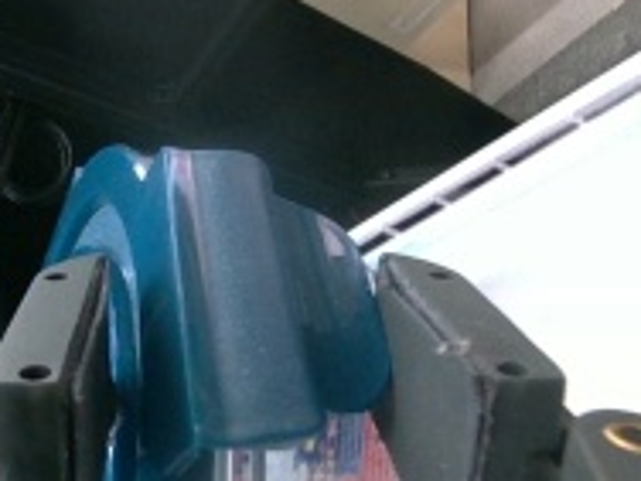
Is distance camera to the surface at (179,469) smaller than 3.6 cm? No.
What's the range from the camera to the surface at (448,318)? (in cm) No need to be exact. Looks like 9 cm.
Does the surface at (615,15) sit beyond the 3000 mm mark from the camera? No.
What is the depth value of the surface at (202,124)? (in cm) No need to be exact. The camera is 152 cm from the surface at (202,124).
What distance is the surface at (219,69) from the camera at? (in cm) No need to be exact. I'd say 140 cm.
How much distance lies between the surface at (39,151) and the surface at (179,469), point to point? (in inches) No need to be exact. Looks like 59 in.
